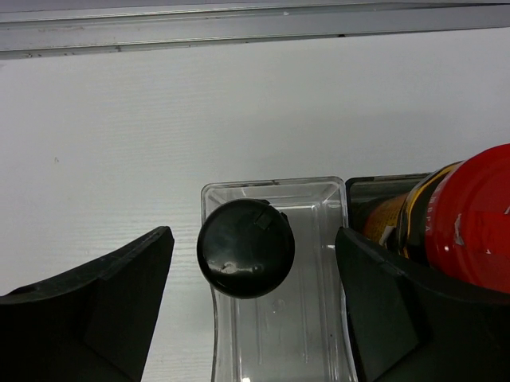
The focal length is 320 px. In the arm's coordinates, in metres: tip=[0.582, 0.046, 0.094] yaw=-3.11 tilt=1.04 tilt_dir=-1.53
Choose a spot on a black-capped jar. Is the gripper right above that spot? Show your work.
Black-capped jar: pixel (245, 247)
Where the gripper would land: (252, 233)
Error right in the image ~ -0.002 m
Error up in the image ~ -0.007 m
Image right, in the arm's axes = (cos(yaw), sin(yaw)) = (cos(-3.11), sin(-3.11)) = (-1.000, -0.032)
Image up, in the arm's axes = (-sin(yaw), cos(yaw)) = (0.032, -1.000)
Move = error right * image right + error up * image up = -0.002 * (-1.000, -0.032) + (-0.007) * (0.032, -1.000) = (0.002, 0.007) m
Target = tip + move = (0.582, 0.046) + (0.002, 0.007) = (0.584, 0.053) m
Length of the move = sqrt(0.002**2 + 0.007**2) = 0.007 m
Lined up (within 0.02 m)? 0.007 < 0.02, so yes
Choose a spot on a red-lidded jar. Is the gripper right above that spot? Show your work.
Red-lidded jar: pixel (470, 219)
Where the gripper would land: (252, 233)
Error right in the image ~ 0.070 m
Error up in the image ~ 0.001 m
Image right, in the arm's axes = (cos(yaw), sin(yaw)) = (cos(-3.11), sin(-3.11)) = (-1.000, -0.032)
Image up, in the arm's axes = (-sin(yaw), cos(yaw)) = (0.032, -1.000)
Move = error right * image right + error up * image up = 0.070 * (-1.000, -0.032) + 0.001 * (0.032, -1.000) = (-0.070, -0.003) m
Target = tip + move = (0.582, 0.046) + (-0.070, -0.003) = (0.512, 0.043) m
Length of the move = sqrt((-0.070)**2 + (-0.003)**2) = 0.070 m
Lined up (within 0.02 m)? 0.070 >= 0.02, so no
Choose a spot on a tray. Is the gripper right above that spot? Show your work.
Tray: pixel (271, 185)
Where the gripper would land: (252, 233)
Error right in the image ~ 0.010 m
Error up in the image ~ 0.028 m
Image right, in the arm's axes = (cos(yaw), sin(yaw)) = (cos(-3.11), sin(-3.11)) = (-1.000, -0.032)
Image up, in the arm's axes = (-sin(yaw), cos(yaw)) = (0.032, -1.000)
Move = error right * image right + error up * image up = 0.010 * (-1.000, -0.032) + 0.028 * (0.032, -1.000) = (-0.009, -0.028) m
Target = tip + move = (0.582, 0.046) + (-0.009, -0.028) = (0.573, 0.018) m
Length of the move = sqrt((-0.009)**2 + (-0.028)**2) = 0.029 m
Lined up (within 0.02 m)? 0.029 >= 0.02, so no
